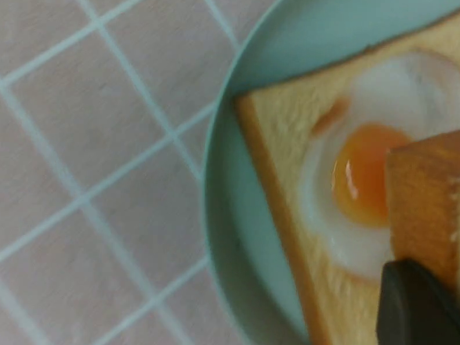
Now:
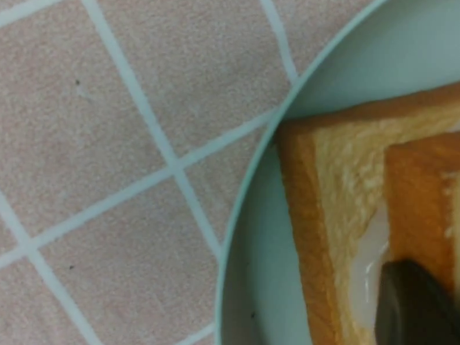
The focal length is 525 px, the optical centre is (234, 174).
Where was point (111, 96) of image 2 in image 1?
[124, 92]
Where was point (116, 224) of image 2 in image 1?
[139, 179]
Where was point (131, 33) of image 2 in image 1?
[132, 50]
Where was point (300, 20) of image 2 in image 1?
[244, 25]
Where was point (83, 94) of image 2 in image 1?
[106, 93]
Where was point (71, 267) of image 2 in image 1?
[111, 211]
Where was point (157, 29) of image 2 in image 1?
[148, 45]
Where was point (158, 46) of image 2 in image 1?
[150, 56]
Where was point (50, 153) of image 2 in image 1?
[90, 134]
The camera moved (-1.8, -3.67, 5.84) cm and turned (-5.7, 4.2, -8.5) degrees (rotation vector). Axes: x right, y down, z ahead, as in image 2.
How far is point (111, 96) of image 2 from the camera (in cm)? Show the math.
Match in image 1: (124, 92)
Lens distortion: small
Without the rotation = (124, 92) rotated by (5.7, -4.2, 8.5) degrees = (98, 17)
Parallax in y = 17 - 96 = -79 px
Pixels from centre = 17 - 174 = -157 px
Depth = (focal length * move down - pixels from centre * move ahead) / parallax = (525 * (-3.67) - (-157) * 5.84) / (-79) = (-1926.75 - (-916.88)) / (-79) = -1009.87 / (-79) = 12.8 cm
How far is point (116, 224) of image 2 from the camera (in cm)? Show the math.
Match in image 1: (139, 179)
Lens distortion: small
Without the rotation = (139, 179) rotated by (5.7, -4.2, 8.5) degrees = (102, 109)
Parallax in y = 109 - 224 = -115 px
Pixels from centre = 109 - 174 = -65 px
Depth = (focal length * move down - pixels from centre * move ahead) / parallax = (525 * (-3.67) - (-65) * 5.84) / (-115) = (-1926.75 - (-379.6)) / (-115) = -1547.15 / (-115) = 13.5 cm
